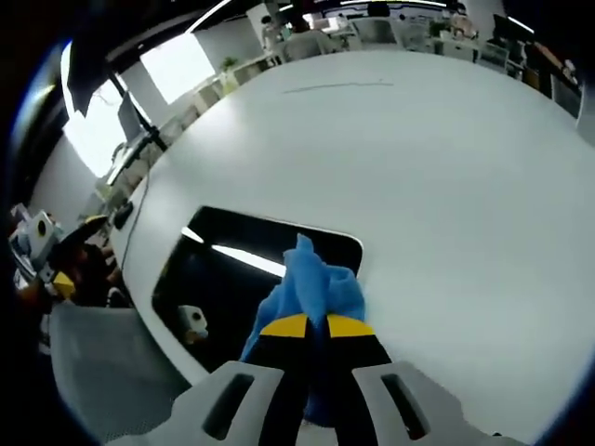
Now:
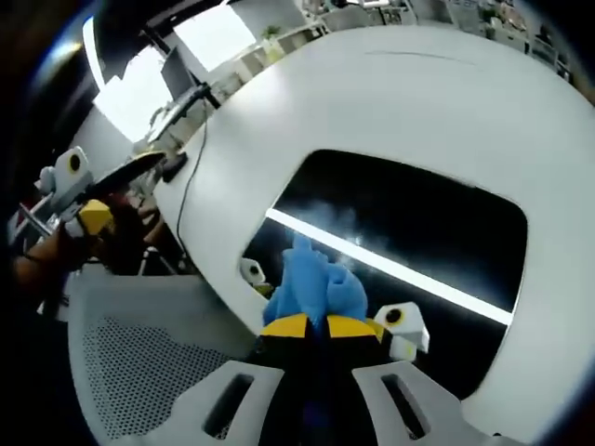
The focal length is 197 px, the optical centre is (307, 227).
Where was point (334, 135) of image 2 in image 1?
[218, 192]
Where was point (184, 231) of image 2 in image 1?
[127, 278]
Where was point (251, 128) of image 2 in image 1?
[174, 183]
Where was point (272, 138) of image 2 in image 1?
[183, 195]
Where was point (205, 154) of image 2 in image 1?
[146, 204]
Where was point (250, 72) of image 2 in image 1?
[206, 105]
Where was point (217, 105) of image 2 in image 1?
[164, 148]
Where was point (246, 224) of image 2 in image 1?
[159, 270]
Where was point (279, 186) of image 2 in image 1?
[178, 240]
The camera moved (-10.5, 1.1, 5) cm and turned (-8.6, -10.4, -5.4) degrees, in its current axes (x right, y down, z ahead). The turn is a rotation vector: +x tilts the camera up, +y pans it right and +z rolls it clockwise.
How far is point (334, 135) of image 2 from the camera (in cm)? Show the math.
Same point in image 1: (218, 192)
Lens distortion: too large to triangulate
Estimated depth ≈ 21.7 cm
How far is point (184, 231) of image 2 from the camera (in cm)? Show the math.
Same point in image 1: (127, 278)
Lens distortion: too large to triangulate
Estimated depth ≈ 26.8 cm
